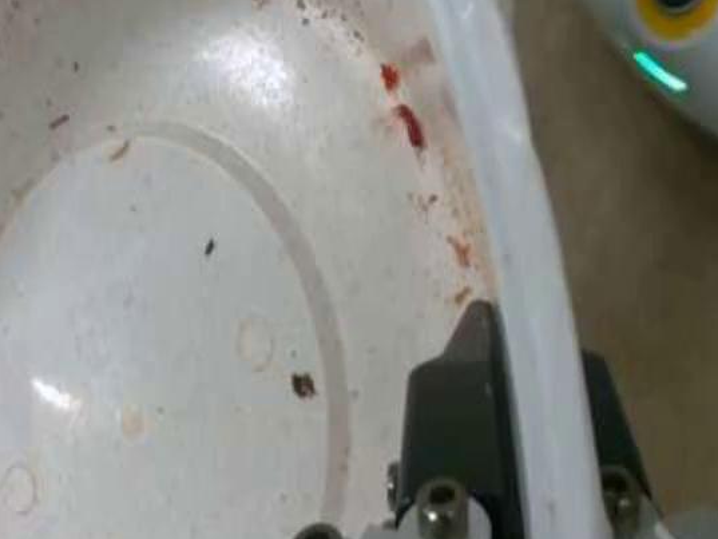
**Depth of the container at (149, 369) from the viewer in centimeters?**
around 20.7 cm

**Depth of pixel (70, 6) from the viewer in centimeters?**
around 21.1 cm

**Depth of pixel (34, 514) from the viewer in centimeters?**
around 21.6 cm

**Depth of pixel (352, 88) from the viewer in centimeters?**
around 18.4 cm

